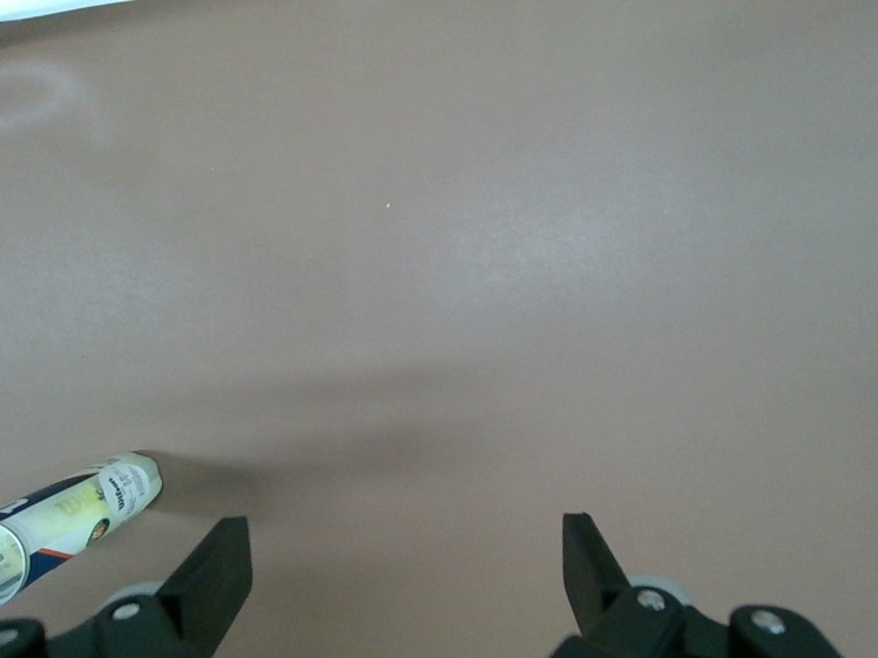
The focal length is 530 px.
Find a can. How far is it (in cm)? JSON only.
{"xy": [56, 521], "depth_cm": 48.1}
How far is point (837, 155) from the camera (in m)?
0.58
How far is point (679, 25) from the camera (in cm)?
57.9
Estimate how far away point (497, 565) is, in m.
0.63
